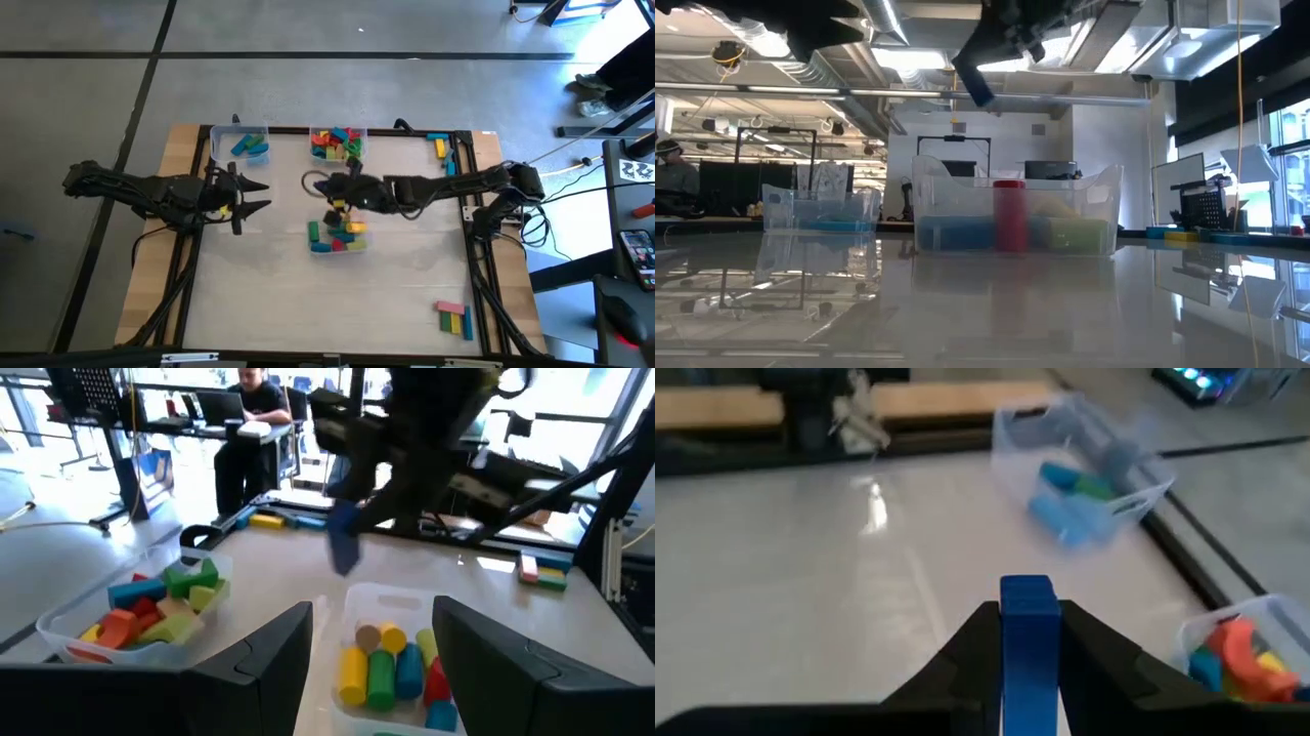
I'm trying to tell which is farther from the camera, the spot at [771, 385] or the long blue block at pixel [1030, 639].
Farther: the spot at [771, 385]
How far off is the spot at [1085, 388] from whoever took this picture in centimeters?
Its depth is about 257.1 cm.
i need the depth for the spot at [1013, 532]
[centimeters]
The spot at [1013, 532] sits about 45.3 cm away.
